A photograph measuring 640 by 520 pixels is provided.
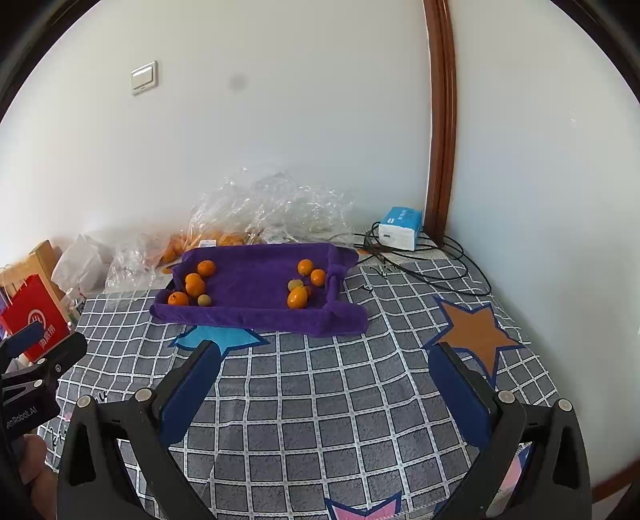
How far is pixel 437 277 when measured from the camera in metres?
0.469

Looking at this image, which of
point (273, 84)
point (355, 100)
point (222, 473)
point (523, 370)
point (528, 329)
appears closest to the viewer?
point (222, 473)

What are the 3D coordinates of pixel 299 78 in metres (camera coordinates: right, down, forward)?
(-0.060, -0.473, 0.464)

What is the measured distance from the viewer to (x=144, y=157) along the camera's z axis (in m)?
0.493

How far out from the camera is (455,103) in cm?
46.6

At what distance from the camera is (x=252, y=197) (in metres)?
0.583

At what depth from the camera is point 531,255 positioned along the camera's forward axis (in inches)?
13.79

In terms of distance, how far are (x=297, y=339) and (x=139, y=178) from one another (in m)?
0.634

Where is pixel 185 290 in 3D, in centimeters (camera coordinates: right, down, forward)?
(-28.0, 3.6, 43.9)

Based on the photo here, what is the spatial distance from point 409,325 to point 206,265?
411mm

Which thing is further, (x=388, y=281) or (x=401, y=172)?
(x=401, y=172)

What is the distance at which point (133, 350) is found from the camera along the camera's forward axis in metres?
0.317

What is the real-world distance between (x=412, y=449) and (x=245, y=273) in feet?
1.426

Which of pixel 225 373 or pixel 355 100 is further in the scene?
pixel 355 100

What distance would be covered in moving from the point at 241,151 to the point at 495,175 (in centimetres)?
60.7

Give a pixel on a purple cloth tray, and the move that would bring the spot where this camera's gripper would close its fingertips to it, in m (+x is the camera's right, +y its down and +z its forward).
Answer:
(256,316), offset (-0.105, 0.031, 0.235)

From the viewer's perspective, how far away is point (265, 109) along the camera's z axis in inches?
19.59

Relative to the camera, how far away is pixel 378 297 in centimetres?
41.9
